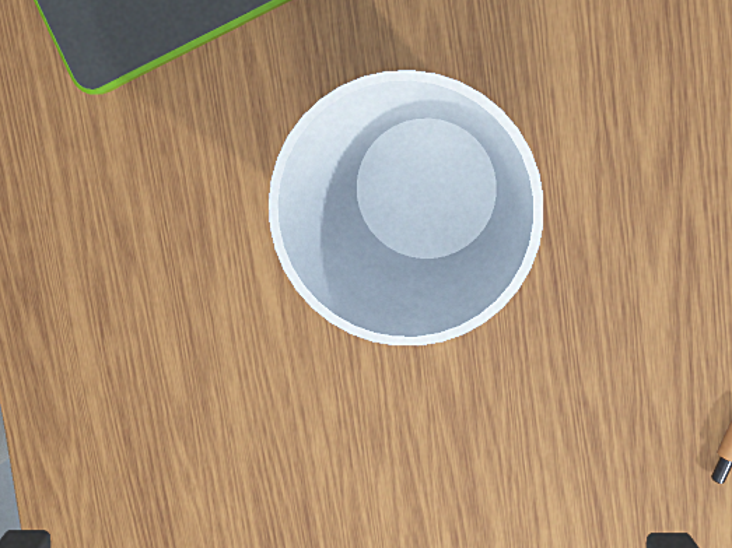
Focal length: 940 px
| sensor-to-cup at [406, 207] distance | 36.8 cm. |
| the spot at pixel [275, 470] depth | 40.1 cm. |
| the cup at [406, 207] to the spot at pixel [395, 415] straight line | 8.7 cm. |
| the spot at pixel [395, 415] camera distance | 38.8 cm. |
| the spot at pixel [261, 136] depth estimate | 37.6 cm. |
